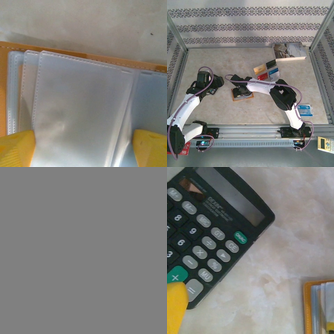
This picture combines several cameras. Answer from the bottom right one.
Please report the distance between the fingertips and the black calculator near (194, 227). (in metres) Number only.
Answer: 0.135
